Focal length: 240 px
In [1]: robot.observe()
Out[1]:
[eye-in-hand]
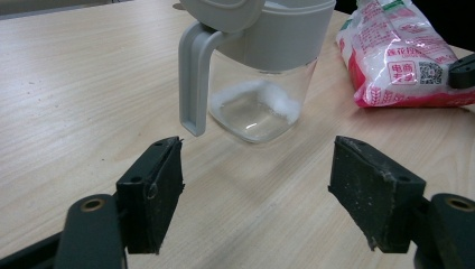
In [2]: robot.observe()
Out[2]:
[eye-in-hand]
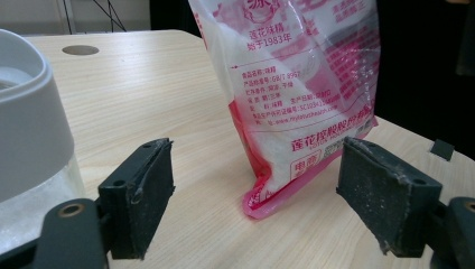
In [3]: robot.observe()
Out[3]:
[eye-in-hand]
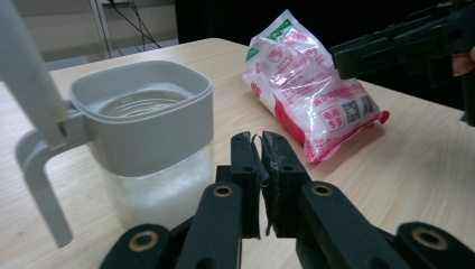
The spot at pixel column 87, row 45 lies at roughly 143.0 centimeters from the camera.
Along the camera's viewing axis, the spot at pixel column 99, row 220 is 18.5 centimeters out.
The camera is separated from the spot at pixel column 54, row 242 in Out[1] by 6.1 centimeters.
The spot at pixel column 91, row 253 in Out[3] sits 16.4 centimeters from the camera.
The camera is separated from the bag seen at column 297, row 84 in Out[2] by 15.6 centimeters.
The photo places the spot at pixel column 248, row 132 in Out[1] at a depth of 22.3 centimeters.
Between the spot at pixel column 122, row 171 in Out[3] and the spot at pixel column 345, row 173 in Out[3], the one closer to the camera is the spot at pixel column 122, row 171 in Out[3].
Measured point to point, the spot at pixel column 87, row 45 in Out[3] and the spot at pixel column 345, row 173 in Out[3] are 165.1 centimeters apart.
